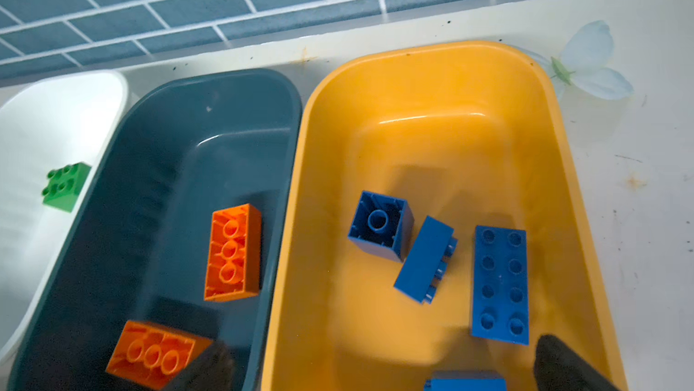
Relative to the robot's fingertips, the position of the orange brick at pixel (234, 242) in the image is higher.
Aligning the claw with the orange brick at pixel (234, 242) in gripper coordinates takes 0.108 metres to the left and 0.064 metres down.
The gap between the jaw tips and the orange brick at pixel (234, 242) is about 0.182 metres.
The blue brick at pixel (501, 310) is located 0.121 metres from the end effector's fingertips.
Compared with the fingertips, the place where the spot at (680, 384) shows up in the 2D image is lower.
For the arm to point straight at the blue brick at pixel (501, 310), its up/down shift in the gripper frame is 0.063 metres down.
